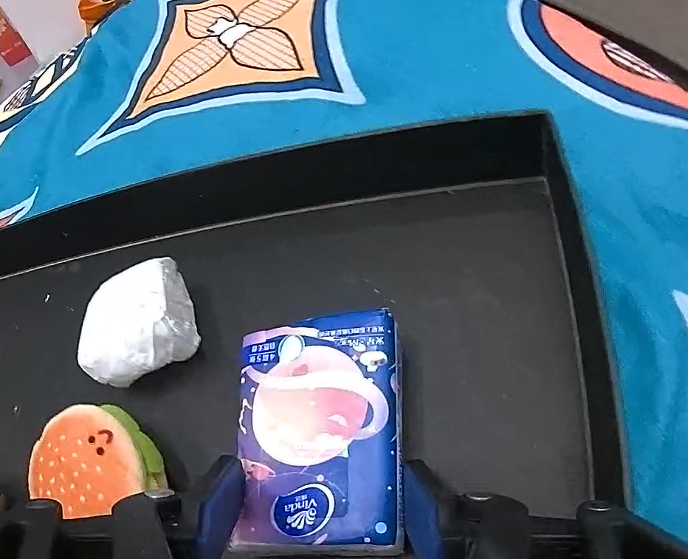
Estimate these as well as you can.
What distance separates point column 235, row 355 from point column 551, row 63 in inches? Reply in plain English. -> The real-world distance between point column 235, row 355 and point column 551, row 63 is approximately 7.8 inches.
What distance separates point column 394, row 49 from point column 278, row 156 in inches? Reply in plain English. -> The real-world distance between point column 394, row 49 and point column 278, row 156 is approximately 4.6 inches.
What distance separates point column 54, row 401 from point column 479, row 119 in inches? Reply in plain English. -> The real-world distance between point column 54, row 401 and point column 479, row 119 is approximately 8.4 inches.
Distance of point column 479, row 119 from camera < 5 inches? -> No.
In terms of distance from the camera, does point column 394, row 49 exceed point column 278, row 156? -> Yes.
Range to point column 205, row 212 in inches? Reply in plain English. -> The image puts point column 205, row 212 at a depth of 9.3 inches.
Tell me the distance from the viewpoint to point column 235, row 355. Answer in inches. Reply in plain English. -> From the viewpoint of this photo, point column 235, row 355 is 8.0 inches away.
